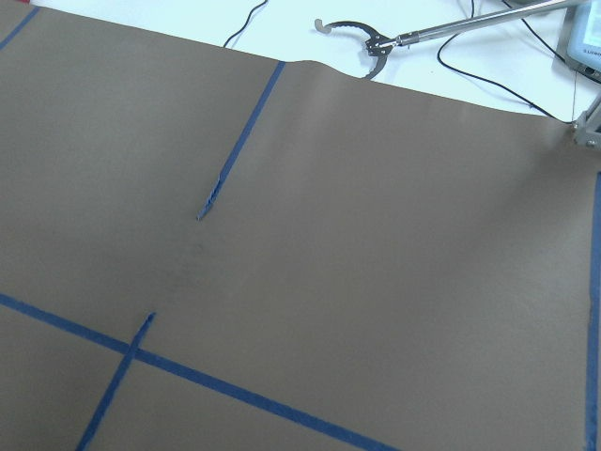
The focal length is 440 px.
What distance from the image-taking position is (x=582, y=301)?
40.9cm

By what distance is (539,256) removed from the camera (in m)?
0.432

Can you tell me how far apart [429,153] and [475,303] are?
17.8 centimetres

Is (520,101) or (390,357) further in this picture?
(520,101)

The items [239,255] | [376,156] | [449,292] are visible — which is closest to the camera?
[449,292]

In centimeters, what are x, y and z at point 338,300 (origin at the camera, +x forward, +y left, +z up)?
(42.1, -3.7, -7.0)

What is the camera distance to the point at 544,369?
0.382 m

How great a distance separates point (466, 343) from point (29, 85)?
0.613m

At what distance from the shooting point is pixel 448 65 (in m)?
0.700

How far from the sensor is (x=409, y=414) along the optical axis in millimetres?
371

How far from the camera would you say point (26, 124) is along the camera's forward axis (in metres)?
0.542

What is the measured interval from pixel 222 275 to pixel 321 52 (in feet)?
1.507

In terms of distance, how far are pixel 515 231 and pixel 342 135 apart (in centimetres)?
21.4

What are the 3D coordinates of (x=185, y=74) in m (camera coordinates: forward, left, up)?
(0.569, 0.150, 0.199)

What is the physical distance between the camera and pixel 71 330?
1.371 feet

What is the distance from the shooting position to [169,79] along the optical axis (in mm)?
567

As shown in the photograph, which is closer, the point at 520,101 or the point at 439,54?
the point at 520,101

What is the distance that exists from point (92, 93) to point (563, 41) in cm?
72.6

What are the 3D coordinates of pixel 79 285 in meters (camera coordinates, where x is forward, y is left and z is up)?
(0.439, 0.223, -0.058)

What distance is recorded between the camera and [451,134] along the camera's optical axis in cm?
50.6

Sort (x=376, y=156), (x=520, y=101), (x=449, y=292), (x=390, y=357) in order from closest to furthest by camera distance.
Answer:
(x=390, y=357) → (x=449, y=292) → (x=376, y=156) → (x=520, y=101)

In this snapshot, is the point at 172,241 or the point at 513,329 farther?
the point at 172,241

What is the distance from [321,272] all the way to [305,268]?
1.6 cm
